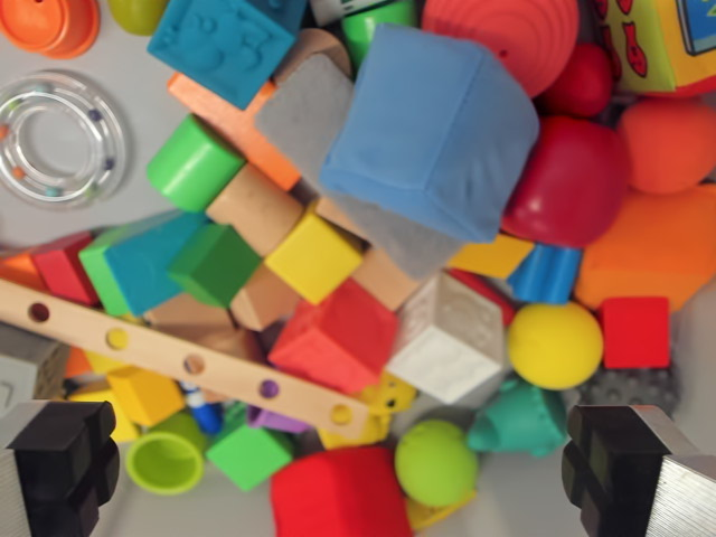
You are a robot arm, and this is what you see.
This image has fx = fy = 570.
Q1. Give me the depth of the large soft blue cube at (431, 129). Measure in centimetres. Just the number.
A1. 25

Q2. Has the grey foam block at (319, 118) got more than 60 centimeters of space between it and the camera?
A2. No.

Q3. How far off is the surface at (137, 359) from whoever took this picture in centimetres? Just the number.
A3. 36

